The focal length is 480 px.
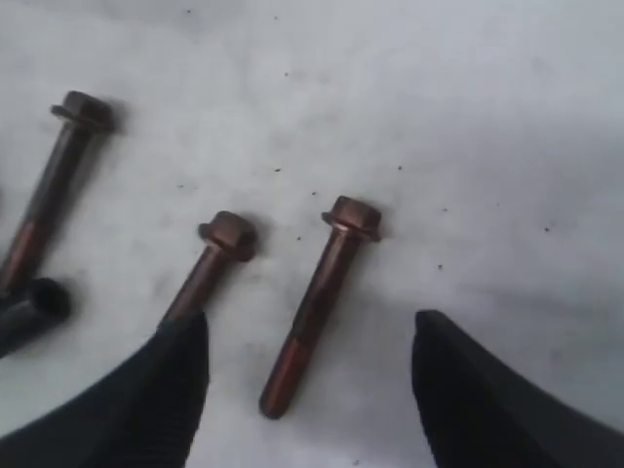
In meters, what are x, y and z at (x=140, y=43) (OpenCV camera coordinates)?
(-0.063, -0.063, 0.178)

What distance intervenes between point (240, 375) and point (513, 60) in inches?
5.49

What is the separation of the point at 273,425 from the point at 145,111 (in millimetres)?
120

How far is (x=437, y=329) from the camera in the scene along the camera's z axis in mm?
104

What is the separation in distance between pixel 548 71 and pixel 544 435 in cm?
12.5

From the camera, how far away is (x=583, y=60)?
0.154 meters

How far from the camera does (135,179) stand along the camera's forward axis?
17.5cm

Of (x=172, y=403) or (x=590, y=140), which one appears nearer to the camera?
(x=172, y=403)

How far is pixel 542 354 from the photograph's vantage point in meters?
0.151

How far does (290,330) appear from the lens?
158mm

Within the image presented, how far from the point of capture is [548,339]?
0.497 feet

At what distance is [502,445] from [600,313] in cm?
9.8

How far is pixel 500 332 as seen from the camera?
0.504 ft

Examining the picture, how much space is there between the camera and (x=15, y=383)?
177mm

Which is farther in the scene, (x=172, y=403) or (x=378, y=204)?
(x=378, y=204)

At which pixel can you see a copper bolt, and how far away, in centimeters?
(314, 307), 15.3 centimeters

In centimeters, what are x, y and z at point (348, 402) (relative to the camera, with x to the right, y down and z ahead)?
(1.2, 6.3, 16.0)

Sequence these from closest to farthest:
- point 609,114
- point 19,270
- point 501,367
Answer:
point 501,367, point 609,114, point 19,270
